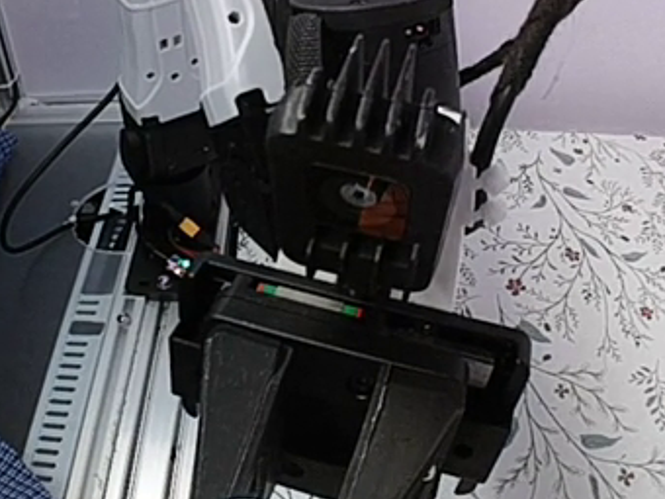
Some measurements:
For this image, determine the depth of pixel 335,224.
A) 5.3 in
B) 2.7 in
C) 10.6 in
A
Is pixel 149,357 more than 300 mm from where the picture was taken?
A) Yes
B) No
A
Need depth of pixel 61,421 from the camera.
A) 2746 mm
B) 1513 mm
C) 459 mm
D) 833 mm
C
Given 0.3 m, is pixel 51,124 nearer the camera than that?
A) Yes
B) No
B
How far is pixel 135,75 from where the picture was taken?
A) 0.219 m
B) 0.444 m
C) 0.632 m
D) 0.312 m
B
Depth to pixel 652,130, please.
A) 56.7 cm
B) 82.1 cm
B
